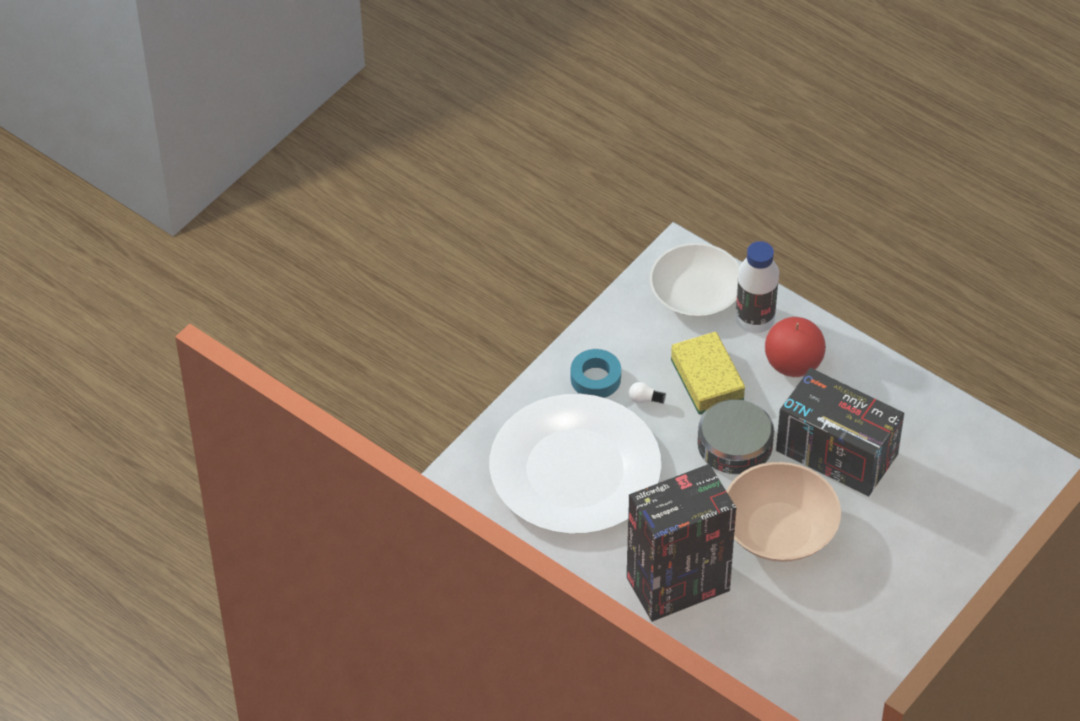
<question>need distance the point at (x=77, y=479) to the bottle at pixel (x=757, y=289)</question>
<answer>1.42 metres</answer>
<question>What depth does the camera see the bottle at pixel (x=757, y=289) at?</question>
<answer>3.40 metres</answer>
<question>How far from the camera would you say the can at pixel (x=735, y=436) is?</question>
<answer>3.32 metres</answer>
<question>Which is closest to the camera between the bowl at pixel (x=695, y=279) and the point at (x=358, y=345)?</question>
<answer>The bowl at pixel (x=695, y=279)</answer>
<question>What's the range from the camera to the point at (x=812, y=296)?</question>
<answer>4.63 metres</answer>
<question>What's the camera's distance to the point at (x=1018, y=161)?</question>
<answer>4.80 metres</answer>
<question>the depth at the point at (x=770, y=523)?</question>
<answer>3.29 metres</answer>
<question>Tell me how far it is between the bowl at pixel (x=695, y=279) and the can at pixel (x=735, y=436).</question>
<answer>0.26 metres</answer>
